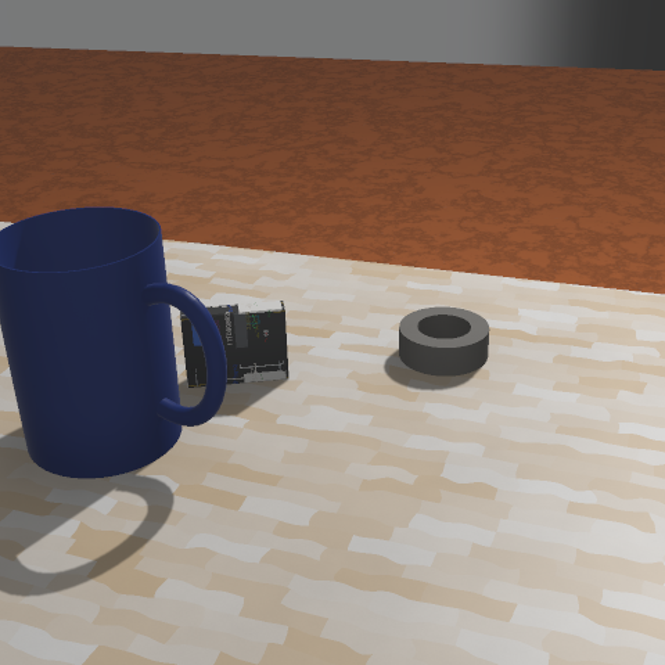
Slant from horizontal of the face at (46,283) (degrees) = 90
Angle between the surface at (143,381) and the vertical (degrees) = 0
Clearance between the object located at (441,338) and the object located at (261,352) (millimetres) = 69
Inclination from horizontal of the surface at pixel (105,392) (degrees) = 90
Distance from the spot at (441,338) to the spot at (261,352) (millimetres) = 119
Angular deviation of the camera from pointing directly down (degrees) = 62
